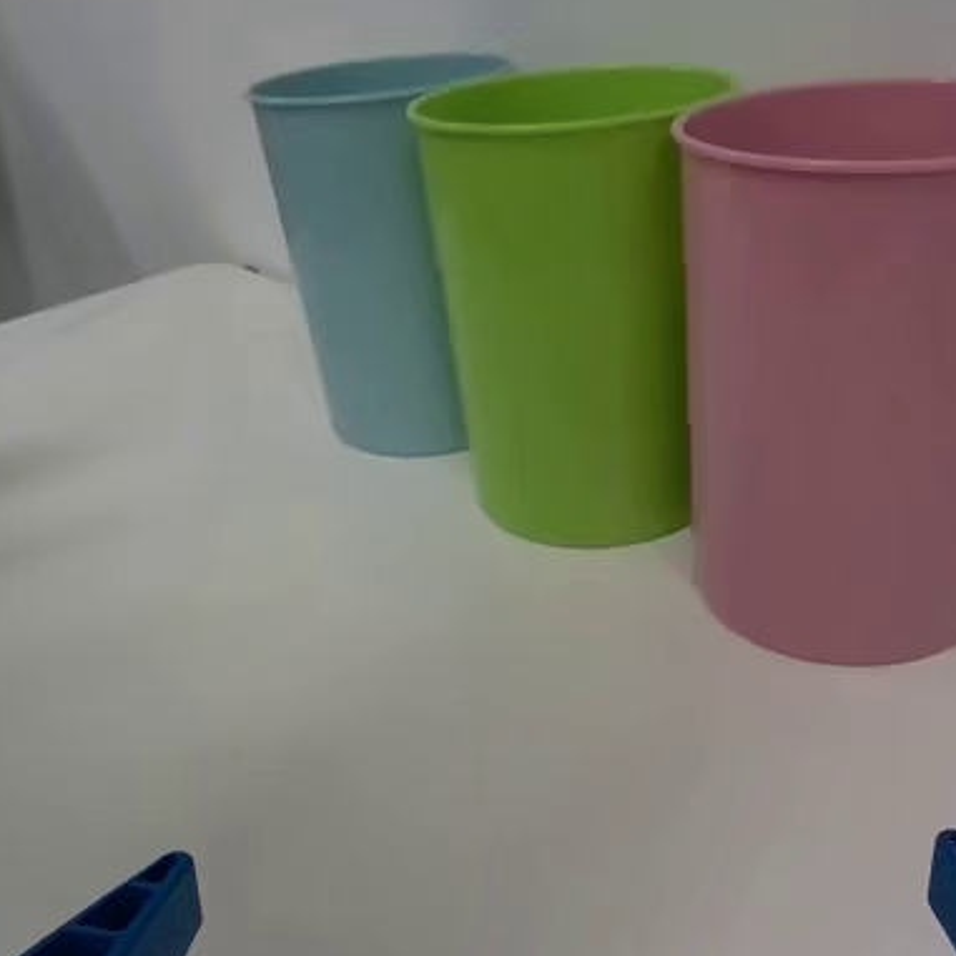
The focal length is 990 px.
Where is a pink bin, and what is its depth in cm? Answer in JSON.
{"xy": [874, 387], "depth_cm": 37.7}
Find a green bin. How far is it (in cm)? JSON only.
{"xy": [573, 307], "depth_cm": 47.1}
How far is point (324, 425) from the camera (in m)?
0.72
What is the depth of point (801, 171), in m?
0.34
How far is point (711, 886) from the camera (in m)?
0.37
